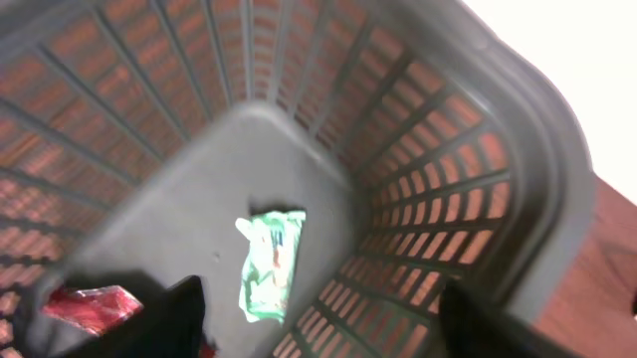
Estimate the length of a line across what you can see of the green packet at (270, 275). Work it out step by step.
Physical size ≈ 10.9 cm
Edges: (270, 212), (270, 317)
Size in the image = 317 - 212 = 105 px
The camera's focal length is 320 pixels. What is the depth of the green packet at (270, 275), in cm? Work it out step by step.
Depth = focal length * physical size / size in the image = 320 * 10.9 / 105 = 33.2 cm
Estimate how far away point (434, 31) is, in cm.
19.7
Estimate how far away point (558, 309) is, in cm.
46.1
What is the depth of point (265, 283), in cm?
33.0
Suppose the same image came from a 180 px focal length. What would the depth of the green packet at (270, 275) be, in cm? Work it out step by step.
Depth = focal length * physical size / size in the image = 180 * 10.9 / 105 = 18.7 cm
